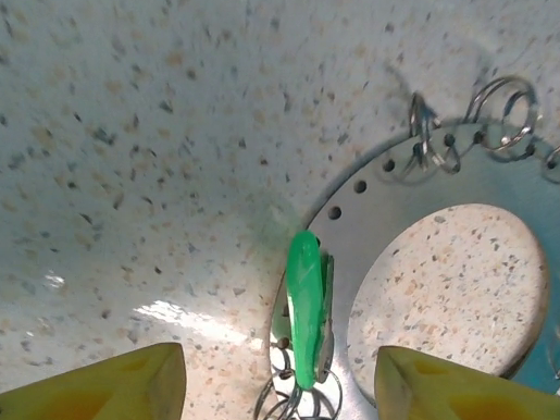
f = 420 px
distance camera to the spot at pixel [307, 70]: 0.121m
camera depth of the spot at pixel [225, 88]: 0.116m
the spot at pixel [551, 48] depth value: 0.145m
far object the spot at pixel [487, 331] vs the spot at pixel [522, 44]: the spot at pixel [487, 331]
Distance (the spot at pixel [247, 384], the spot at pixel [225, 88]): 0.094m
